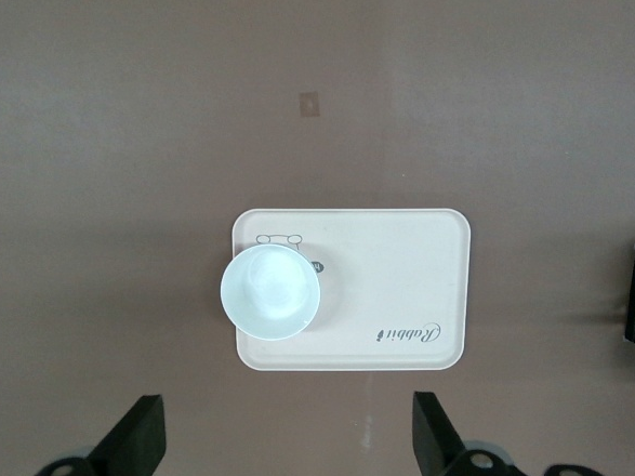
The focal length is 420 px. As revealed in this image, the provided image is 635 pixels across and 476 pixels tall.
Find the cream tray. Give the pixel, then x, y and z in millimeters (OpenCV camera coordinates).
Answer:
[400, 304], at (111, 89, 561)

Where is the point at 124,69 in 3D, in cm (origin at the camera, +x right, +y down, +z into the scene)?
(-23.7, -20.7, 51.5)

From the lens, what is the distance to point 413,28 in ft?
1.661

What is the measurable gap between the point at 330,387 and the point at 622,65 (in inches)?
21.83

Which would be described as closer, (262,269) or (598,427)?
(262,269)

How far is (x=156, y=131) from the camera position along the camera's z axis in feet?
1.729

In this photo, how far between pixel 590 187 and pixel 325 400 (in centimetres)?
45.1

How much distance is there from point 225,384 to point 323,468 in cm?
19.1

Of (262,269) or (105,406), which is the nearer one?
(262,269)

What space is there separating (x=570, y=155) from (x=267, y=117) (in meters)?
0.386

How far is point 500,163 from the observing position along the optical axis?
1.745 feet

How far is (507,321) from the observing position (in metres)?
0.565

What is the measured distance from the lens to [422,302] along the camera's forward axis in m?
0.560

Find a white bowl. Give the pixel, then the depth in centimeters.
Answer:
(272, 292), 54.3 centimeters

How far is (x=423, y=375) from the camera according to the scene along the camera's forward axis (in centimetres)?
57.7

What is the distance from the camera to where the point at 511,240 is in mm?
548

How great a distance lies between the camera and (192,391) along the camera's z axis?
58.2cm

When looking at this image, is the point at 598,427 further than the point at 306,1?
Yes

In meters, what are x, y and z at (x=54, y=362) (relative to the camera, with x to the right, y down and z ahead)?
(-0.366, 0.174, 0.576)
